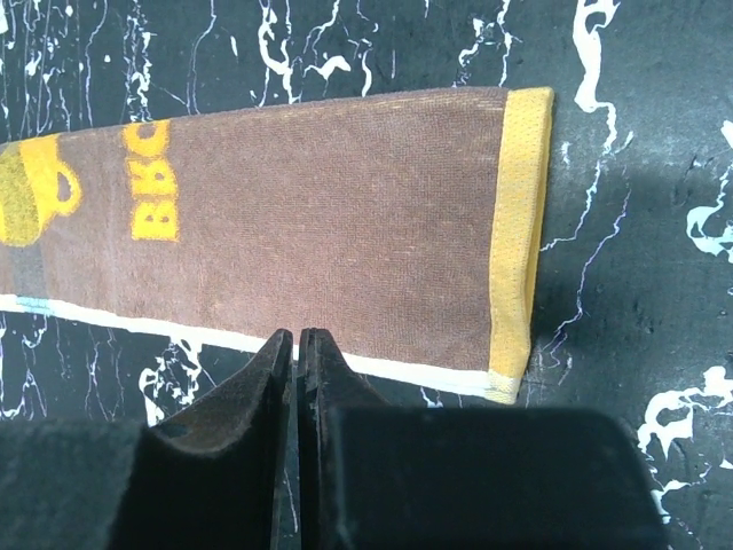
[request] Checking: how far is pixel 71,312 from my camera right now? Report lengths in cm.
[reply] 34.7
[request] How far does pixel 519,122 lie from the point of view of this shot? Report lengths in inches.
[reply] 7.8
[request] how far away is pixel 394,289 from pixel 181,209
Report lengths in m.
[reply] 0.140
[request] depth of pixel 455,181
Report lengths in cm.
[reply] 21.5
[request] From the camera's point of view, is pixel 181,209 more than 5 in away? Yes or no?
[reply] yes
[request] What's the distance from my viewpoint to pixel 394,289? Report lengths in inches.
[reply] 9.2
